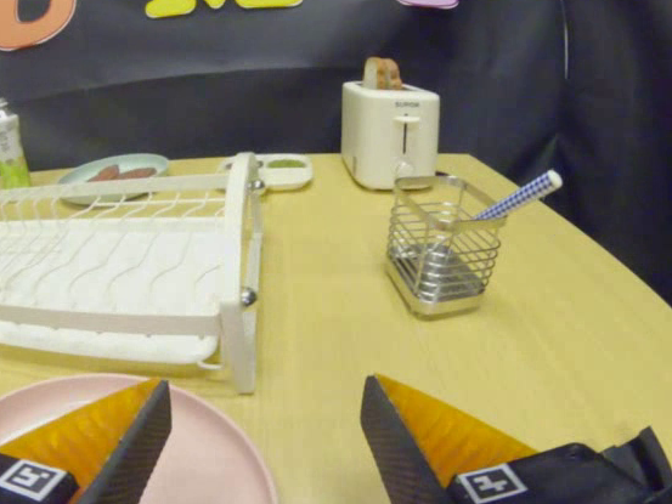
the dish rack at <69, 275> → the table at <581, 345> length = 48 centimetres
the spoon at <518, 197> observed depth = 26 centimetres
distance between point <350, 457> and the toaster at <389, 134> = 47 centimetres
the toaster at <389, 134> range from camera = 53 centimetres
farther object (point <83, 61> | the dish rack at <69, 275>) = Point <83, 61>
